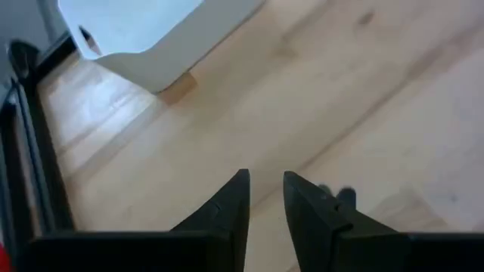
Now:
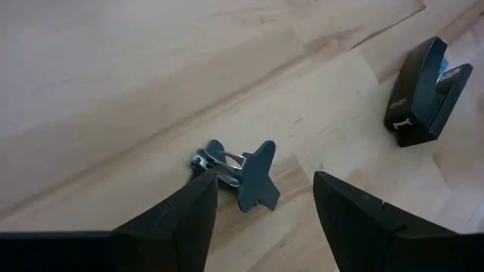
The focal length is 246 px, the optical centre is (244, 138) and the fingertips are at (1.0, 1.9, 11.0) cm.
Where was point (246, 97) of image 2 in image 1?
[355, 135]
